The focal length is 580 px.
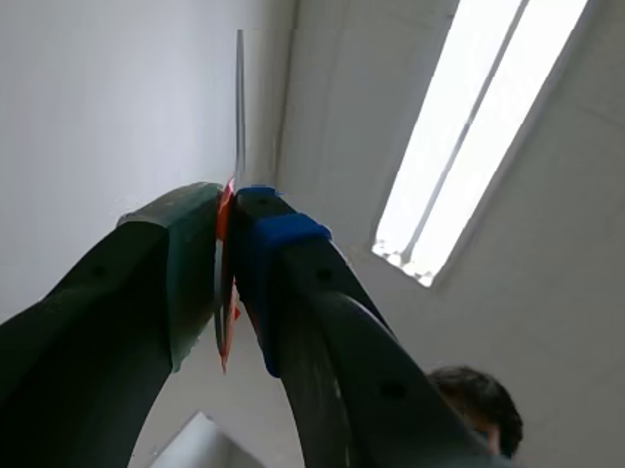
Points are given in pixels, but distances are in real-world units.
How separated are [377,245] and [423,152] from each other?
48.1cm

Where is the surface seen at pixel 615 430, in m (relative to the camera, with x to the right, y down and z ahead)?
(0.987, 0.639, 1.967)

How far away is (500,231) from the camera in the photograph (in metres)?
1.71

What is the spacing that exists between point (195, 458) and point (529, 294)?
1565 mm

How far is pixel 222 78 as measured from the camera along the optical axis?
1503mm

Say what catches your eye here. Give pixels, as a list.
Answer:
- thin pale strip [238, 107]

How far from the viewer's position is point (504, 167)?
61.09 inches

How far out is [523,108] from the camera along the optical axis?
4.668 ft

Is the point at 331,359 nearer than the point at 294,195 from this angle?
Yes

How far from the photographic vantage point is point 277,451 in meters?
2.39

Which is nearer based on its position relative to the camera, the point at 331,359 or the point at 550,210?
the point at 331,359

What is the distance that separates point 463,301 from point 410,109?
2.399 ft

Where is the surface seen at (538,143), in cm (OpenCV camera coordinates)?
(56.6, -22.7, 146.1)

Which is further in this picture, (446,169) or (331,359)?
(446,169)

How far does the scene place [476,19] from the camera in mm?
1345

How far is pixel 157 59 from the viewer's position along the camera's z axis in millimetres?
1259

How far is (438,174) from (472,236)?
0.764 ft

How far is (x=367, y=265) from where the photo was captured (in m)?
2.17
